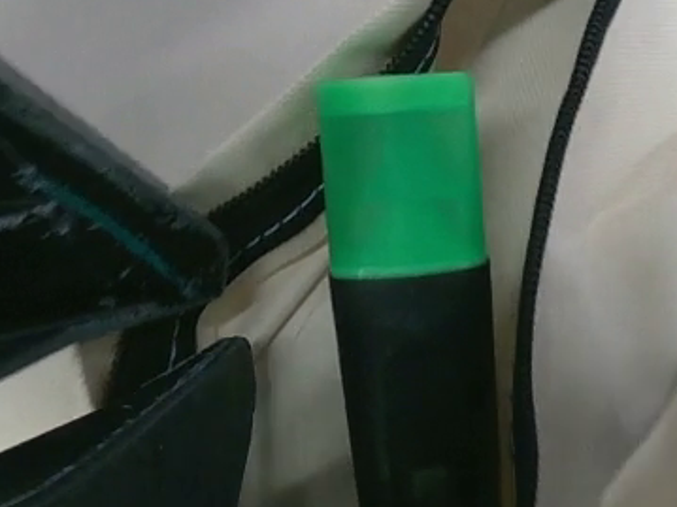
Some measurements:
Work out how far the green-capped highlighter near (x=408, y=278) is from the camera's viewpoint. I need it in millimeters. 134
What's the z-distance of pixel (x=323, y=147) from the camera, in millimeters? 138
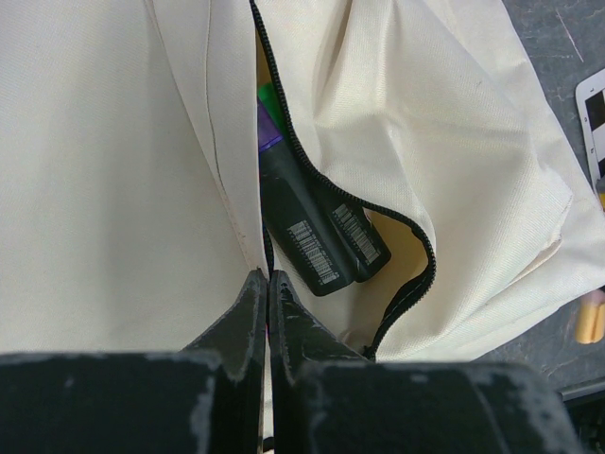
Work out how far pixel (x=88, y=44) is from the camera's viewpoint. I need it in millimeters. 174
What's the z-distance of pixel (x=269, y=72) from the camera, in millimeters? 172
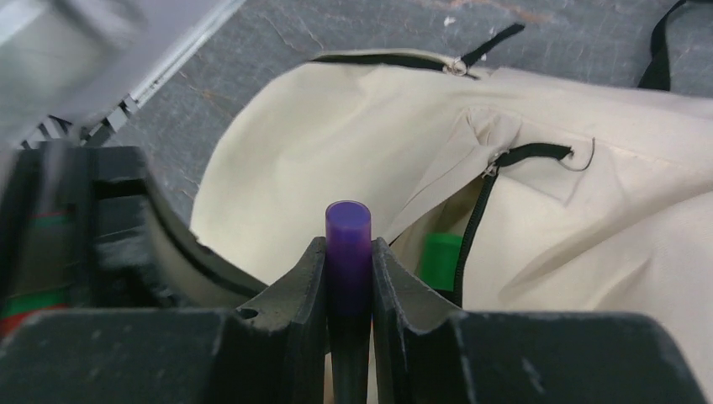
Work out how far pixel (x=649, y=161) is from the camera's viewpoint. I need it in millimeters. 204
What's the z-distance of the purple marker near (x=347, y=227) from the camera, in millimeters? 116
